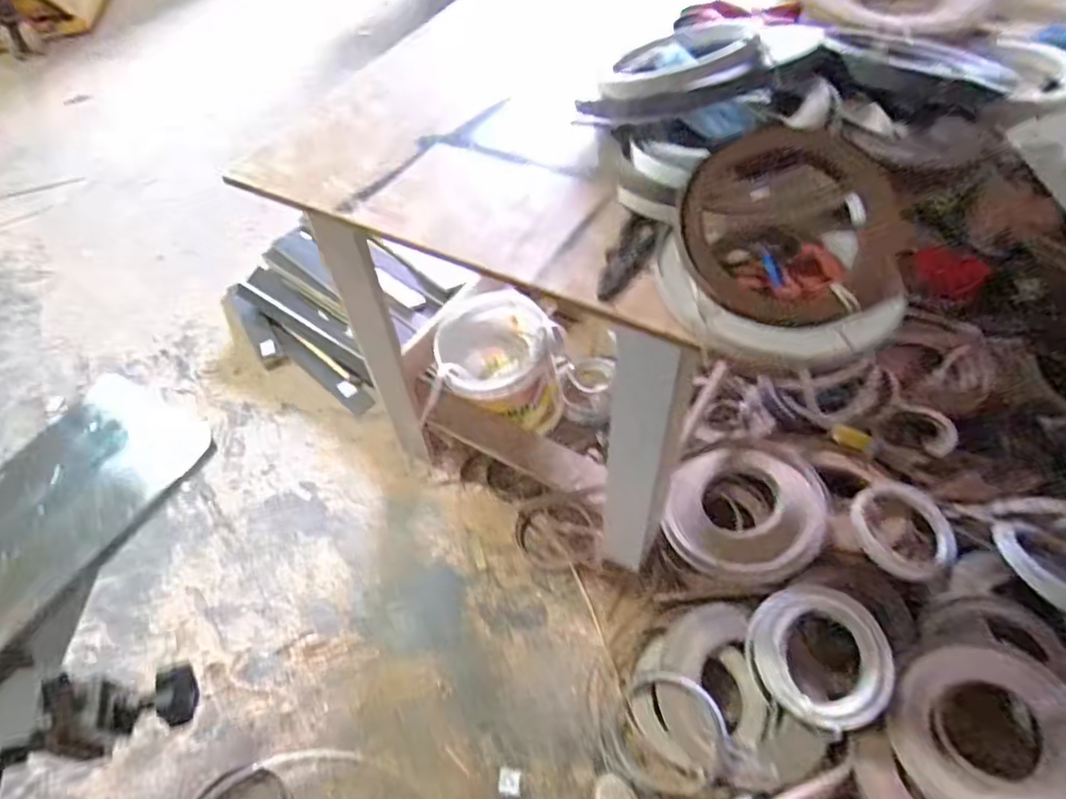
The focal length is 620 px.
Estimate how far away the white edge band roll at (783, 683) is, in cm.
120.5
